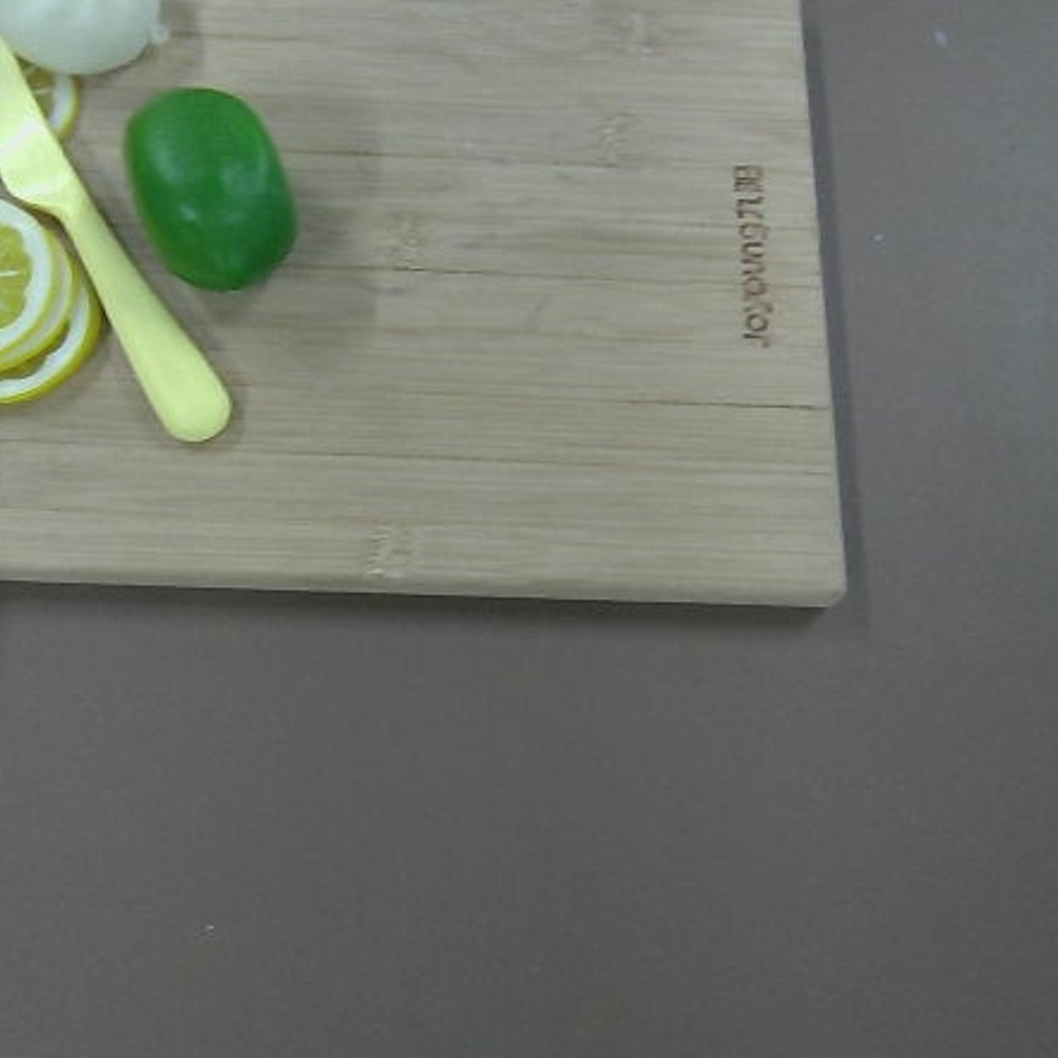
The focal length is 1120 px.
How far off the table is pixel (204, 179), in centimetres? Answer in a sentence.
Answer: Its height is 5.7 cm.
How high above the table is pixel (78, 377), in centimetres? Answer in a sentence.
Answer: It's 1.5 cm up.
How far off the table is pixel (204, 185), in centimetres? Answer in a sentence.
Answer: It's 5.7 cm up.
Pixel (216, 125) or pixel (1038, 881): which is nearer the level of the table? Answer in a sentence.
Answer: Pixel (1038, 881) is lower.
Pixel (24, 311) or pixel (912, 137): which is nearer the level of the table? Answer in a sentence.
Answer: Pixel (912, 137) is lower.
